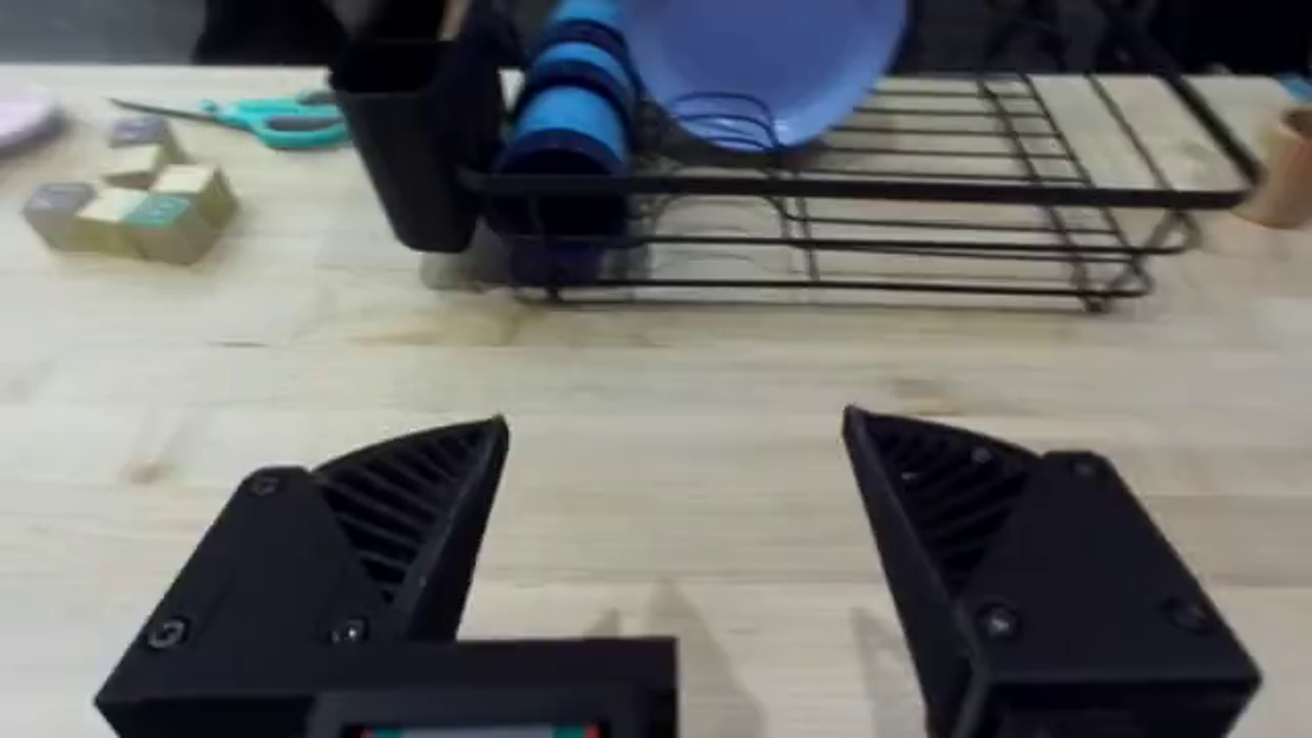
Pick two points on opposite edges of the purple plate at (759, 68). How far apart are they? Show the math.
True size ≈ 15.6 cm
Opposite edges: (640, 75), (880, 75)
Apparent size = 880 − 640 = 240 px
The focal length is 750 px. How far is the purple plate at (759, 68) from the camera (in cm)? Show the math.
Depth = focal length × true size ÷ apparent size = 750 × 15.6 ÷ 240 = 48.8 cm
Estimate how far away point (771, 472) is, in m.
0.36
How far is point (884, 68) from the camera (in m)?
0.49
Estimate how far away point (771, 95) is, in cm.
50.6
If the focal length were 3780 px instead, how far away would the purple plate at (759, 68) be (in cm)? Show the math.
Depth = focal length × true size ÷ apparent size = 3780 × 15.6 ÷ 240 = 245.7 cm
